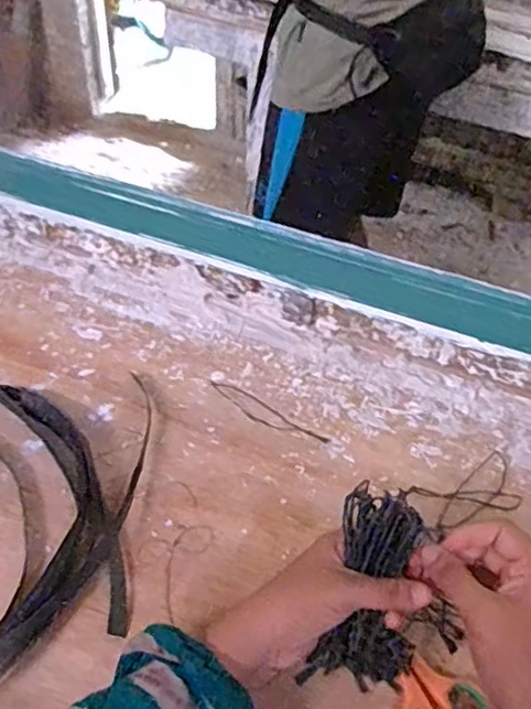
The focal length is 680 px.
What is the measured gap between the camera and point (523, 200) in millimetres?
2381

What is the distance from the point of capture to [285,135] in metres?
1.159

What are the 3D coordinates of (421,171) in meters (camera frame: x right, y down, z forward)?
(0.541, -0.626, 2.403)

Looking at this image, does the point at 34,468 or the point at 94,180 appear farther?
the point at 94,180

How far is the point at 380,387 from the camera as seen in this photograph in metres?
0.662

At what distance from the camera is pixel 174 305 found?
73.6 centimetres

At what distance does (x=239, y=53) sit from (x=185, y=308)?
101.7 cm

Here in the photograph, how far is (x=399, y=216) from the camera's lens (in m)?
2.417

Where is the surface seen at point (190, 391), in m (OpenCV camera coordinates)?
(-0.071, 0.036, 0.646)

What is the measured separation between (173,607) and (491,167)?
2.231 m

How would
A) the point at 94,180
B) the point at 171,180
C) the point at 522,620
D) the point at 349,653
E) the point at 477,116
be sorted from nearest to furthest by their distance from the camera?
the point at 522,620 → the point at 349,653 → the point at 94,180 → the point at 477,116 → the point at 171,180

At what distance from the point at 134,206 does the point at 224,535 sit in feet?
1.483

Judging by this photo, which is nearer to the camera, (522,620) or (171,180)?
(522,620)

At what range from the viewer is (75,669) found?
44.3 centimetres

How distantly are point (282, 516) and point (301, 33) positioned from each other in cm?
81.9

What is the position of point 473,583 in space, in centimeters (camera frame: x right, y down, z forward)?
(12.1, 13.3, 38.4)

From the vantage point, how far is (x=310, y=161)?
1175 mm

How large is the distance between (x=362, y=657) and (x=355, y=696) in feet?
0.141

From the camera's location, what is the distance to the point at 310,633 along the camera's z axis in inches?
15.78

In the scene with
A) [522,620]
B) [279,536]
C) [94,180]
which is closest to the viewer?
[522,620]

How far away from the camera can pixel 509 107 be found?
136.2 centimetres

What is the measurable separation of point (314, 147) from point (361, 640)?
91.3cm

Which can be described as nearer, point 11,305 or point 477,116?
point 11,305
